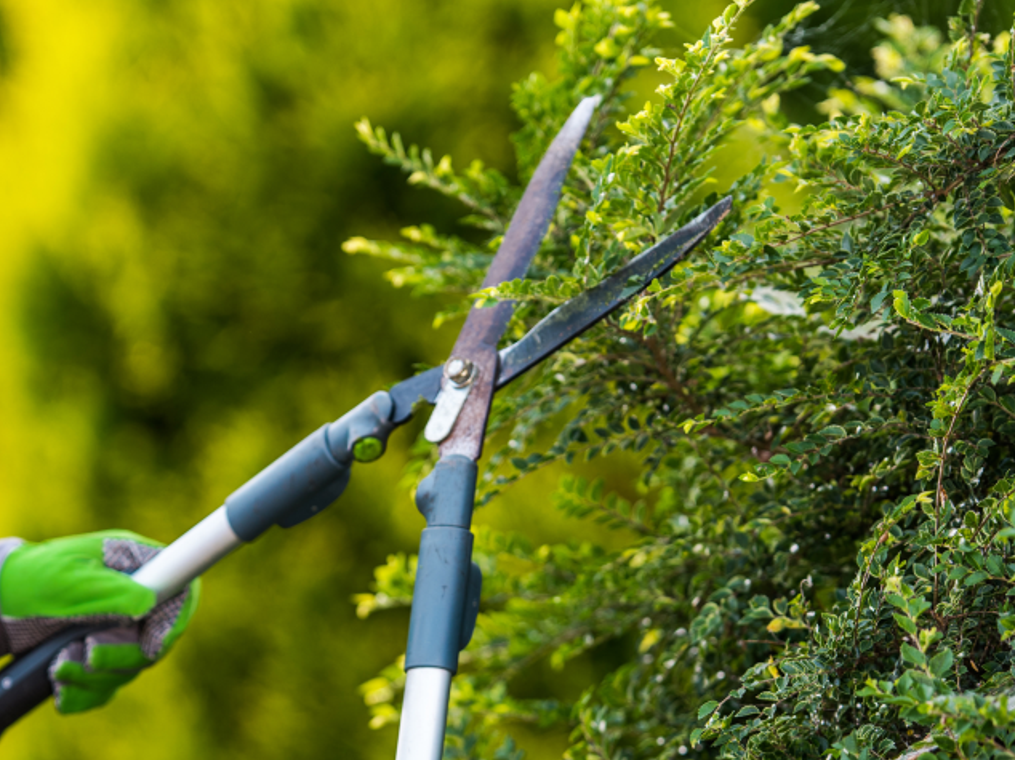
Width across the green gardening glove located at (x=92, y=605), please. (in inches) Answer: ~4.7 in
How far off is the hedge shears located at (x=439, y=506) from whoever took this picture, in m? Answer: ~1.312 m
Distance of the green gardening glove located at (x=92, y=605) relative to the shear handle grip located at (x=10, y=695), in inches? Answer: ~3.4 in
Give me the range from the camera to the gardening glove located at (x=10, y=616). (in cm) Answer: ~158.5 cm
